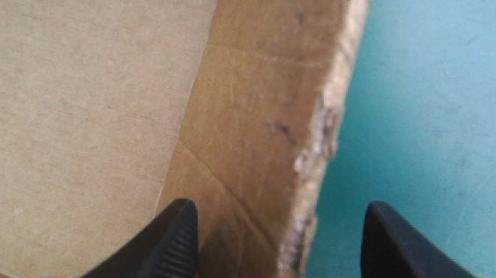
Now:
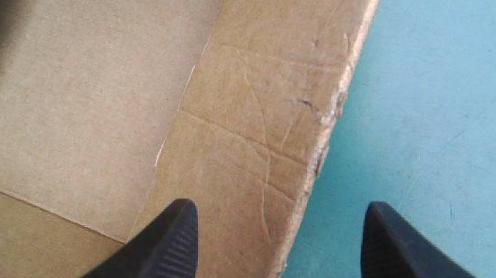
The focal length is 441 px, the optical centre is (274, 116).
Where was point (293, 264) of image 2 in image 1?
out of view
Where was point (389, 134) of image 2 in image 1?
[427, 134]
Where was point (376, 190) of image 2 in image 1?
[413, 217]
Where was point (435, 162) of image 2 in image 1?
out of view
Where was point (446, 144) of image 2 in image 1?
out of view
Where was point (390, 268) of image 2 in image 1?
on the gripper
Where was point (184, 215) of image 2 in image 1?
on the gripper
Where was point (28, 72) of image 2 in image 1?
out of view
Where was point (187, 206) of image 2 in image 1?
on the gripper
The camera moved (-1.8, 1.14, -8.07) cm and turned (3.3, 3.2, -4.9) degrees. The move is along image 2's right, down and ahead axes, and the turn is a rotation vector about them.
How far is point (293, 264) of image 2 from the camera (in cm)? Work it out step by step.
Same point in image 1: out of view, so can't triangulate
Depth by eye: about 26.4 cm
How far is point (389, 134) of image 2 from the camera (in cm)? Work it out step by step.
Same point in image 1: (427, 134)
Lens distortion: small
With the camera's turn undone = (427, 134) rotated by (-3.3, -3.2, 4.9) degrees = (397, 171)
Disparity in y = 171 - 134 = 37 px
Pixels from centre = 171 - 116 = 55 px
Depth = (focal length * move down - pixels from centre * move ahead) / disparity = (441 * 1.14 - 55 * (-8.07)) / 37 = (502.74 - (-443.85)) / 37 = 946.59 / 37 = 25.6 cm
